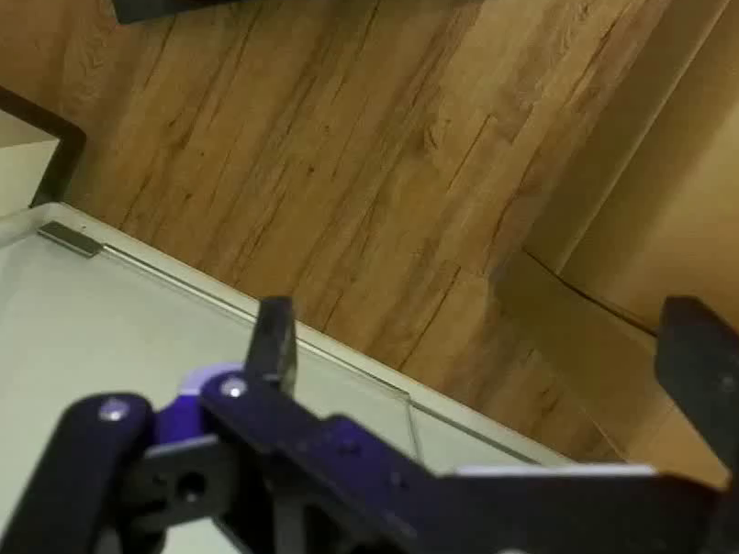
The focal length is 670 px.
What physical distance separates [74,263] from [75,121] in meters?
0.28

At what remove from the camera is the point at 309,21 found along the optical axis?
4.073ft

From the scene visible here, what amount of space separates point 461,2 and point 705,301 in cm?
69.0

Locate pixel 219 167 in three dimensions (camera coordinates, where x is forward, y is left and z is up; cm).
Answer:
(131.9, 29.6, 21.7)

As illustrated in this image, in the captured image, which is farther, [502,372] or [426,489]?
[502,372]

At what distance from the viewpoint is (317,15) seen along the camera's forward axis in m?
1.24

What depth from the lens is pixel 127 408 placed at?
0.11 metres

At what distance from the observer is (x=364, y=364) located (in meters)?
1.40

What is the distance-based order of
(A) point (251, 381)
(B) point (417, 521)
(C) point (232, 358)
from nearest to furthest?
(B) point (417, 521), (A) point (251, 381), (C) point (232, 358)

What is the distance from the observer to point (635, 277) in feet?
2.92

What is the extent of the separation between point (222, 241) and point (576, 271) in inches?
27.52

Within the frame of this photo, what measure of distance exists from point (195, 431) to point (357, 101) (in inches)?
48.33

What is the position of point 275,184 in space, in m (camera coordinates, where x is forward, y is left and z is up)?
(1.332, 0.187, 0.184)

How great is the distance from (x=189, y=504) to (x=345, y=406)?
43.19 inches

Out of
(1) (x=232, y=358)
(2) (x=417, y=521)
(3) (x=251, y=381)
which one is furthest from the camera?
(1) (x=232, y=358)

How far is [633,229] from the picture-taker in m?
0.92

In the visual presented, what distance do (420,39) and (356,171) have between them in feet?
0.91

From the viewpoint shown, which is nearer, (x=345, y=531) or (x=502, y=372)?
(x=345, y=531)

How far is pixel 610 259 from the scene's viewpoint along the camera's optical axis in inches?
36.95

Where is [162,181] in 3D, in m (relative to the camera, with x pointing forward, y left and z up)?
(1.323, 0.412, 0.191)

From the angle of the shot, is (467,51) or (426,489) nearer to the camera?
(426,489)

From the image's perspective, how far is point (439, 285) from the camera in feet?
4.61

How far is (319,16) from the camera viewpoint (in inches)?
48.80
